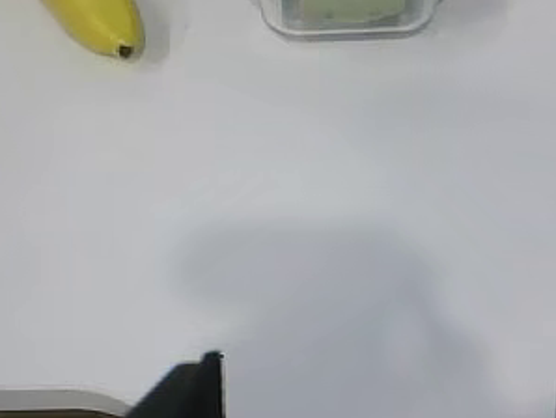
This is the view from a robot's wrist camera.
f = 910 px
**Question:** In terms of distance from the camera, by what margin does pixel (484, 118) exceed pixel (439, 336), in cm?
**Answer:** 6.7 cm

**Question:** In terms of distance from the camera, by what margin does pixel (387, 38) exceed pixel (316, 321), in cm?
**Answer:** 9.4 cm

**Question:** In terms of distance from the camera, by what margin does pixel (152, 19) exceed pixel (127, 361), in cm?
**Answer:** 11.2 cm

**Question:** From the camera, how far is pixel (284, 221), in cm?
**Answer:** 38.4 cm

